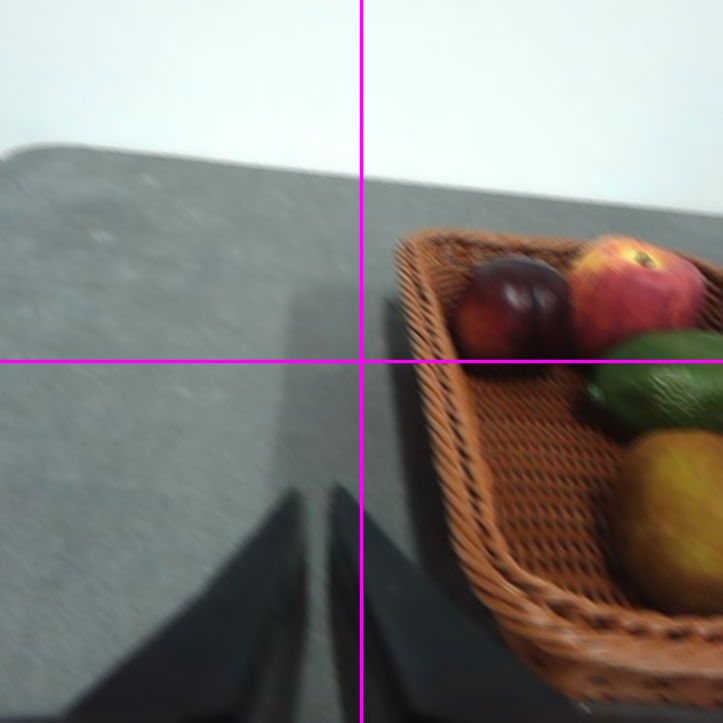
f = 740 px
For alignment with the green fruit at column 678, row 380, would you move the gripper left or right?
Pretty sure it's right.
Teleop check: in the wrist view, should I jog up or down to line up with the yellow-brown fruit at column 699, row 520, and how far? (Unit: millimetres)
Approximately 82 mm down.
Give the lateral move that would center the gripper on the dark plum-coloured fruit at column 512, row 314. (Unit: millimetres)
Estimate: 97 mm right.
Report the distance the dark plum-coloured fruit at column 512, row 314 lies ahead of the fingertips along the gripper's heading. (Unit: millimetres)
Estimated 249 mm.
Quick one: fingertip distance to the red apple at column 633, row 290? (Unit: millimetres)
304 mm from the fingertips.
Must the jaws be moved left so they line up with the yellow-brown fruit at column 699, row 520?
No
